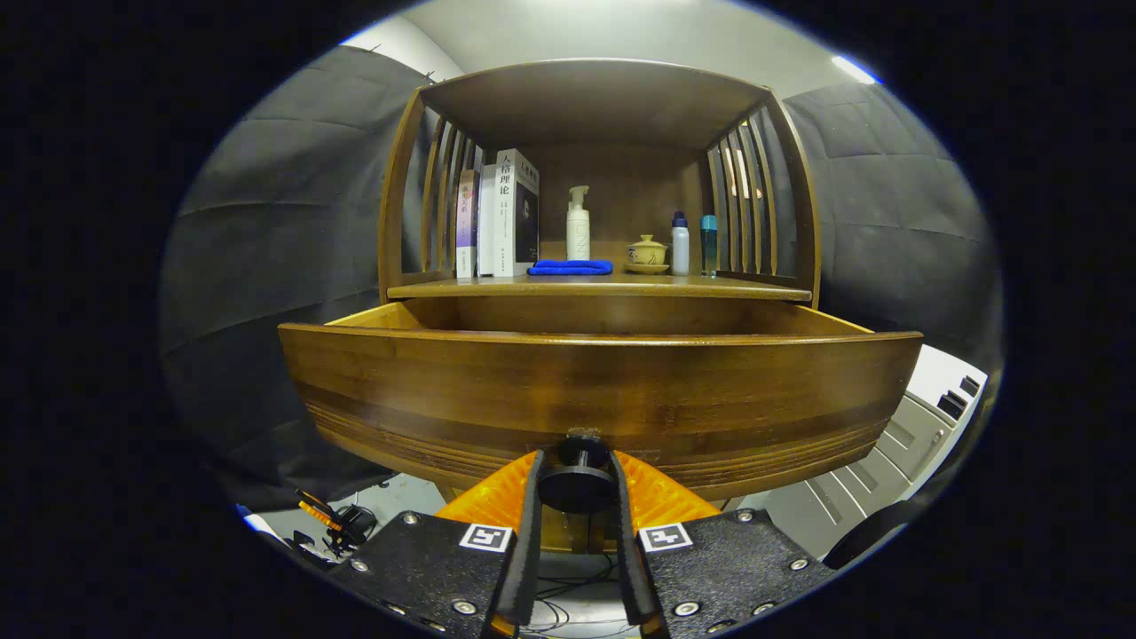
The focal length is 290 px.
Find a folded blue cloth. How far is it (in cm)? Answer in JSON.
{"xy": [571, 267], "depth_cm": 48.5}
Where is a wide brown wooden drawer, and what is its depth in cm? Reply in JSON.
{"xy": [601, 399], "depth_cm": 14.1}
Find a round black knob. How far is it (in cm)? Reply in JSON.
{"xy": [576, 483], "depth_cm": 10.9}
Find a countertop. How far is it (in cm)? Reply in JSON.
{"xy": [763, 287], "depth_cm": 28.6}
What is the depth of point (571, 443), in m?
0.14
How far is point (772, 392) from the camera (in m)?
0.13
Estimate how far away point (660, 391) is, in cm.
13.8
